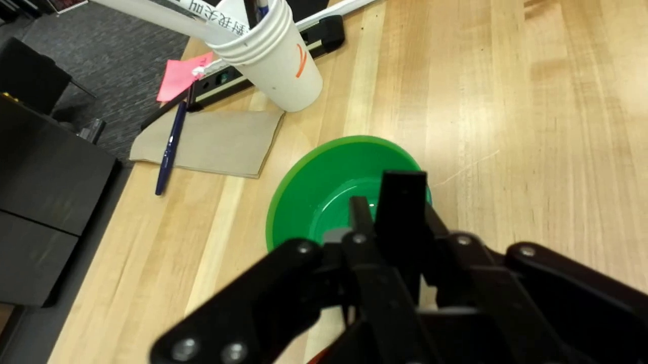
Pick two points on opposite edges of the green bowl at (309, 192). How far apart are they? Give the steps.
True size ~ 11.9 cm
Edge pixels: (266, 237), (397, 145)
Apparent size = sqrt((397 - 266)**2 + (237 - 145)**2) = 160 px
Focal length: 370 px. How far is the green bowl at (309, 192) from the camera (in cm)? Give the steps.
Depth = focal length * true size / apparent size = 370 * 11.9 / 160 = 27.5 cm
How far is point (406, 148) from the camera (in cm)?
32.5
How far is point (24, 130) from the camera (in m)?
2.295
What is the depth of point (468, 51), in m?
0.341
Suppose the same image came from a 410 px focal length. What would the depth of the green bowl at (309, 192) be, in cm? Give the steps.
Depth = focal length * true size / apparent size = 410 * 11.9 / 160 = 30.5 cm
